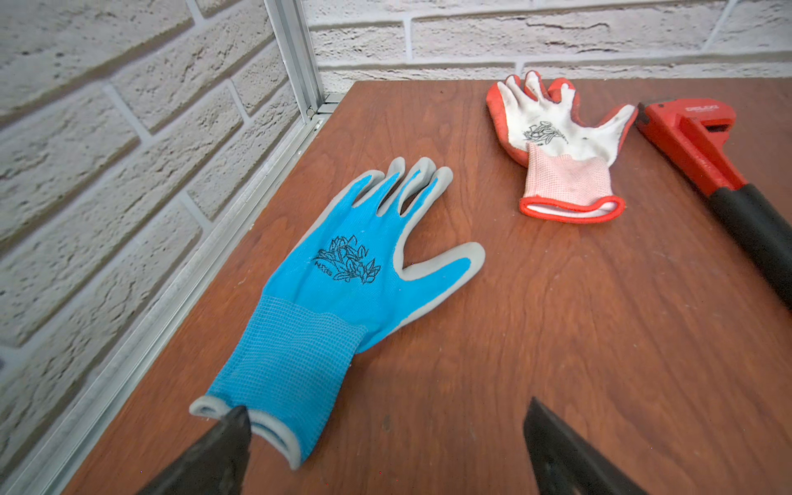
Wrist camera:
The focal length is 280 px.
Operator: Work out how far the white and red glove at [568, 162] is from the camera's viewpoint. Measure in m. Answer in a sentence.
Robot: From the lens, the white and red glove at [568, 162] is about 0.226 meters away.
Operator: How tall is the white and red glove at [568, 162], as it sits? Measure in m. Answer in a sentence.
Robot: As it sits, the white and red glove at [568, 162] is 0.024 meters tall.
